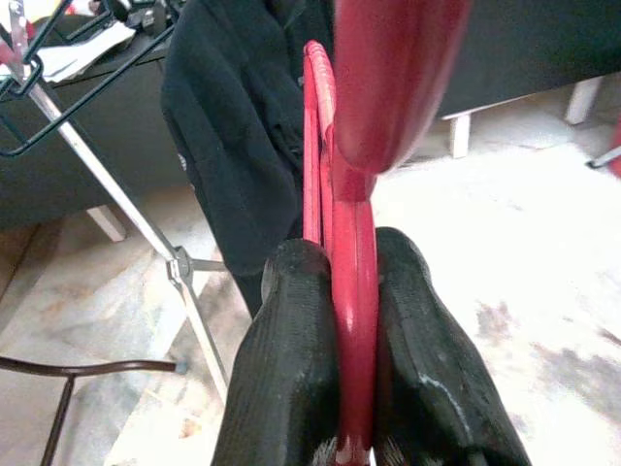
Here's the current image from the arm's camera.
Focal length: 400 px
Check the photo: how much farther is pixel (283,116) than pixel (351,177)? 0.393 m.
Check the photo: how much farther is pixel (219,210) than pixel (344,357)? 0.366 m.
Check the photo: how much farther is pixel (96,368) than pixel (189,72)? 0.429 m.
